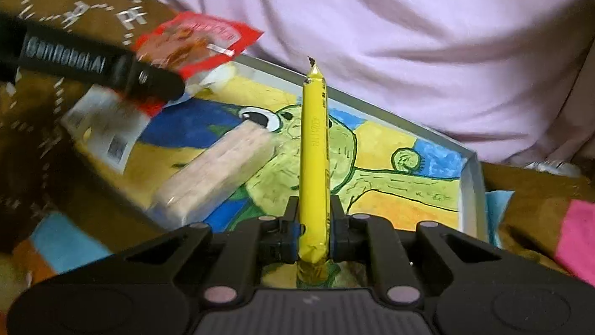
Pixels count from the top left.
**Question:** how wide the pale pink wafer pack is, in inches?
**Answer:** Approx. 1.7 in.

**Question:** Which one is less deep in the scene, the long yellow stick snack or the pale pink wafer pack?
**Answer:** The long yellow stick snack.

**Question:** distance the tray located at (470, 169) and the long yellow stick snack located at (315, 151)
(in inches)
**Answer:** Approx. 11.0 in.

